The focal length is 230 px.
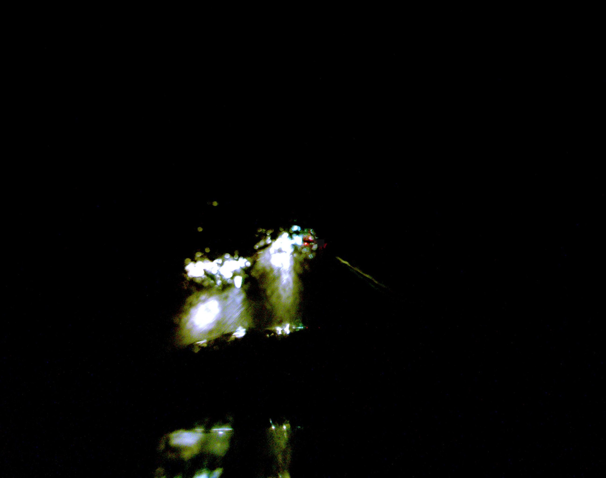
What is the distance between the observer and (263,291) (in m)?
6.64

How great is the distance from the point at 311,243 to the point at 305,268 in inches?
610

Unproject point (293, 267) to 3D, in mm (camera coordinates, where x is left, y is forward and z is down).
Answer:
(745, 12214, 1583)

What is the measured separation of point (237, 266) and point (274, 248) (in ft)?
68.3

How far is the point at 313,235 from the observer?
27064 mm

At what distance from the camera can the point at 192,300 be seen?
5835mm

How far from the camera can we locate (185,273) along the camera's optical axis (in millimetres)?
10549

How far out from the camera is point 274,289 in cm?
701

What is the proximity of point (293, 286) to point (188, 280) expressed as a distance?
175 inches

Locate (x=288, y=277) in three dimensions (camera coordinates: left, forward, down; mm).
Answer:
(732, 9035, 1580)

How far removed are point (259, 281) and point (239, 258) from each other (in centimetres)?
153

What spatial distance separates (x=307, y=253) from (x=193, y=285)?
63.3 ft

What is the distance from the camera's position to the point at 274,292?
6752 millimetres

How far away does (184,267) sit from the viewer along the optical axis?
11816 mm

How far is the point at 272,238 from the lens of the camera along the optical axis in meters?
40.9

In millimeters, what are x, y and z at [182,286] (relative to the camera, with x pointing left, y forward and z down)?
(4340, 7881, 1659)

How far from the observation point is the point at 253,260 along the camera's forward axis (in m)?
9.97

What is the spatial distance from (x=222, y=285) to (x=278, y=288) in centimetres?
295
